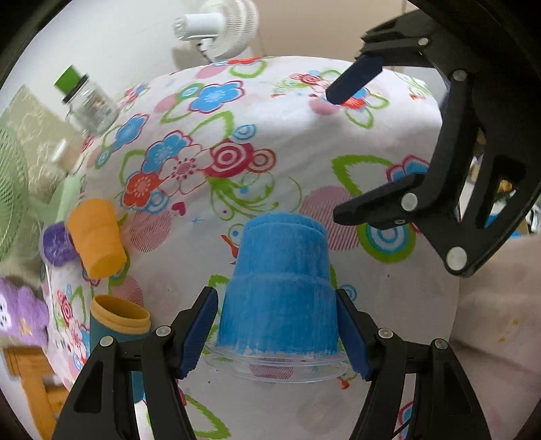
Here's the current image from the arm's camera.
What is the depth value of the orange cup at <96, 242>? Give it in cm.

The orange cup at <96, 242> sits about 15.7 cm away.

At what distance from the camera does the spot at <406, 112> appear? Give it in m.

I'd say 0.191 m.

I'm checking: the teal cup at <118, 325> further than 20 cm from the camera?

no

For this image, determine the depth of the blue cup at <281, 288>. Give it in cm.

It's 8.7 cm away.

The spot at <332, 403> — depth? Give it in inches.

Around 5.1 in.

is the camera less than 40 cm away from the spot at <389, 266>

yes

